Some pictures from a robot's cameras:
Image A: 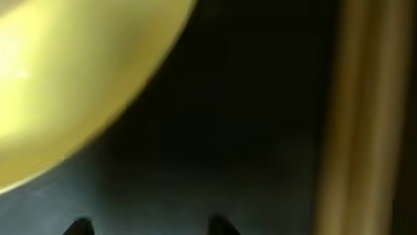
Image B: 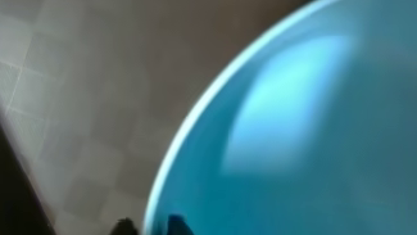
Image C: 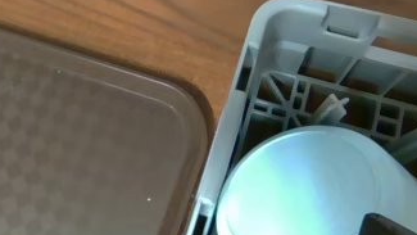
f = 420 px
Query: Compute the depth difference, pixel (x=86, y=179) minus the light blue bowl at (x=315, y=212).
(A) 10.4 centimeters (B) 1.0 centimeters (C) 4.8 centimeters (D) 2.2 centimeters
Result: (A)
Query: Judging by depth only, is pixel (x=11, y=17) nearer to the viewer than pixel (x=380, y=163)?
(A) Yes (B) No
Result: (B)
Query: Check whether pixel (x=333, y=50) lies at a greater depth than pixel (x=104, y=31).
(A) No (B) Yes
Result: (A)
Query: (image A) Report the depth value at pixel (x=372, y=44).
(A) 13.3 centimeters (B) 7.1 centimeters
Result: (A)
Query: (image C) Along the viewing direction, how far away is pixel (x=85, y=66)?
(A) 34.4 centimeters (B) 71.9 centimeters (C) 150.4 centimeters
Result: (A)
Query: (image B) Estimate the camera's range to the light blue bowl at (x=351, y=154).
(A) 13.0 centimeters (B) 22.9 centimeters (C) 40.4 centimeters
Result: (A)
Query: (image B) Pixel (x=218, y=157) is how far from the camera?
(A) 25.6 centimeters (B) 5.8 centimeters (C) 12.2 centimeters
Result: (C)
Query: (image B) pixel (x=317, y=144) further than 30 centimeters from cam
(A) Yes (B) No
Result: (B)
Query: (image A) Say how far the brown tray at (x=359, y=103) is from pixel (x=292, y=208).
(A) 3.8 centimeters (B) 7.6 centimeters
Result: (A)
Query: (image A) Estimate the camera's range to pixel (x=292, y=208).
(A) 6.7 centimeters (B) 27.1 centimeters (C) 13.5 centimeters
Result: (C)
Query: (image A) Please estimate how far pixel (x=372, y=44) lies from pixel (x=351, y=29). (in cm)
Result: 0.8 centimeters
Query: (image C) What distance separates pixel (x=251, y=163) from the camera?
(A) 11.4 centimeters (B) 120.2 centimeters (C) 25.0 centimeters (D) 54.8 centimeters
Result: (C)
